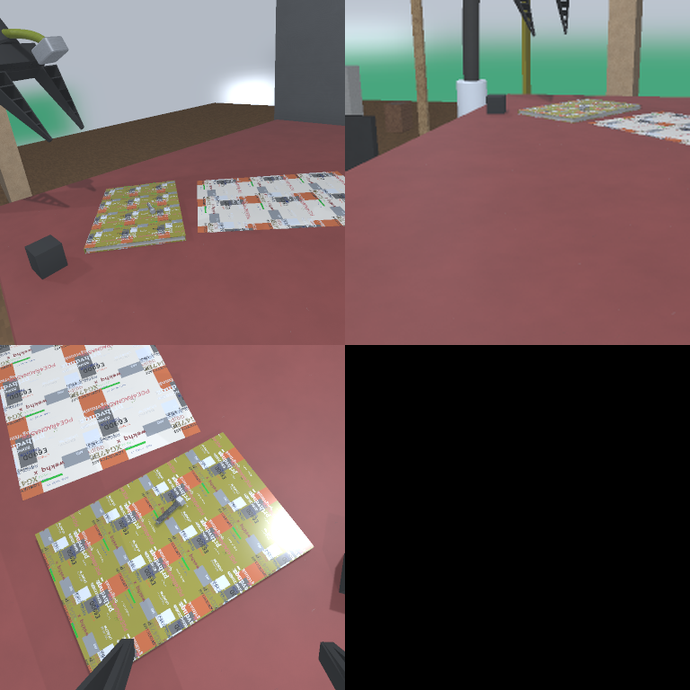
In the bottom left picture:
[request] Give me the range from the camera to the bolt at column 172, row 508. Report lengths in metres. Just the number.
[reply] 0.283
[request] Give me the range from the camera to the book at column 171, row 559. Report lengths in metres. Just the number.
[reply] 0.272
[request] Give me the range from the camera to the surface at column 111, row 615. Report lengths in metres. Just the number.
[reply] 0.260
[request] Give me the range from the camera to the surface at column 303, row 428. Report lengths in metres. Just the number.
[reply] 0.316
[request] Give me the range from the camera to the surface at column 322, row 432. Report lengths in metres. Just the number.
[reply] 0.311
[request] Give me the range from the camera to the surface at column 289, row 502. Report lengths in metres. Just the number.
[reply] 0.287
